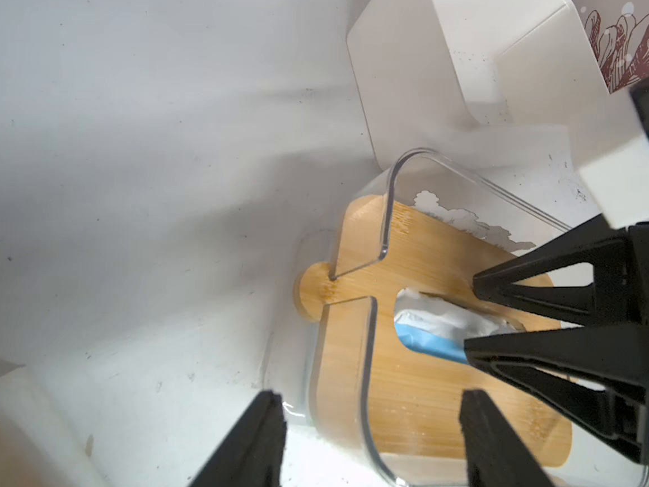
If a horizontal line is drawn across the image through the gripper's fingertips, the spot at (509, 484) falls below it.
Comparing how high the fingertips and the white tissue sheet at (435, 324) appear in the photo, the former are lower.
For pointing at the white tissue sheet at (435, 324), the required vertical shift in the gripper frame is down.
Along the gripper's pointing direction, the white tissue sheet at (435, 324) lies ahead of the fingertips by 8.0 cm.
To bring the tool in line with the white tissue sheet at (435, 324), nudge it right.
